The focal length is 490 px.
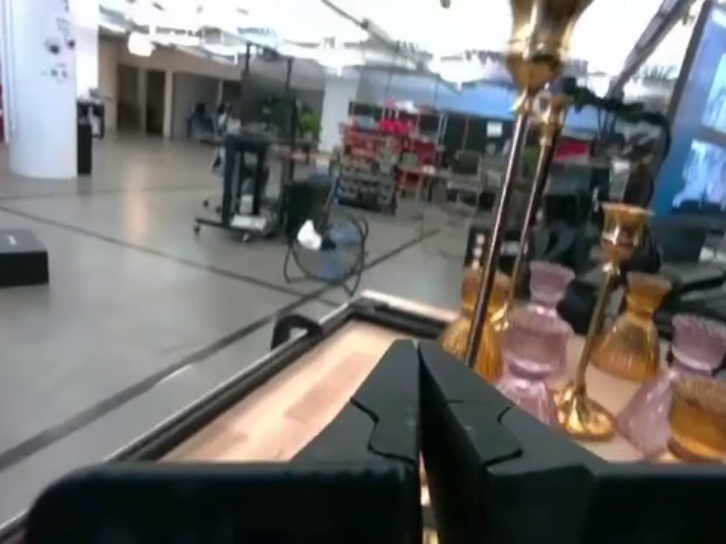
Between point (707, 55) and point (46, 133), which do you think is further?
point (46, 133)

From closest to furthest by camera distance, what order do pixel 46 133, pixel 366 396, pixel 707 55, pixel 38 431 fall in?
1. pixel 366 396
2. pixel 707 55
3. pixel 38 431
4. pixel 46 133

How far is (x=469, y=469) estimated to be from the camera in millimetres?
66

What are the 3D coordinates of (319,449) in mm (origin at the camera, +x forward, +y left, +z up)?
(61, 5, -22)

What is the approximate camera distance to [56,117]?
457.0cm

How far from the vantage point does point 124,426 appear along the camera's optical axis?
5.906ft

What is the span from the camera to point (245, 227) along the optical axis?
13.705 feet

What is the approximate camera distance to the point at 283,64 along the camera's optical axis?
4.864 m

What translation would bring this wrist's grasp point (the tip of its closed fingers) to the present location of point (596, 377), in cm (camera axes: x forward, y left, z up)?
(30.3, -18.8, -7.0)

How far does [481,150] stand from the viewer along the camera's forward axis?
4715 millimetres

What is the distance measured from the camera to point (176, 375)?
2.152 metres

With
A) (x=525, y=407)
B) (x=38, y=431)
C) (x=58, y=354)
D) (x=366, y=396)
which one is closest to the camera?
(x=366, y=396)

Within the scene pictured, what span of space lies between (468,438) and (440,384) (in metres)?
0.017

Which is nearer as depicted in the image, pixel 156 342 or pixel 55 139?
pixel 156 342

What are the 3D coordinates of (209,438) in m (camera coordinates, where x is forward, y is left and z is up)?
(0.482, 0.151, -0.165)

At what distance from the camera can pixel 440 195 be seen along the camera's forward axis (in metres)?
4.880

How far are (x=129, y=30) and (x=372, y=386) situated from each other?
5.960 meters

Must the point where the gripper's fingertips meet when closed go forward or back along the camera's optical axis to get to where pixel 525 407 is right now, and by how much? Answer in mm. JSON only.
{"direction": "forward", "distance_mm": 179}

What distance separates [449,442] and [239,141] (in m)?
4.398

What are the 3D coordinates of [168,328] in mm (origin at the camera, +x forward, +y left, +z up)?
(2549, 1007, -295)

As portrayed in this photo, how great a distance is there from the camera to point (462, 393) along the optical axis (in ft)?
0.258

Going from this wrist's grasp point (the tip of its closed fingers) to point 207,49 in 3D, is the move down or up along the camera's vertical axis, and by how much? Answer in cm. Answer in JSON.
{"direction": "up", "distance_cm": 226.8}

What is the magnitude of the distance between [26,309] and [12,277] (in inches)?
15.93

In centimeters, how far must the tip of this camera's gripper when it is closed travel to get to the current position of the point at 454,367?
2.0

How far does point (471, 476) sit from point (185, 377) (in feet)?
7.459

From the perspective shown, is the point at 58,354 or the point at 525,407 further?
the point at 58,354

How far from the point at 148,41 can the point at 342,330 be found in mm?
5327
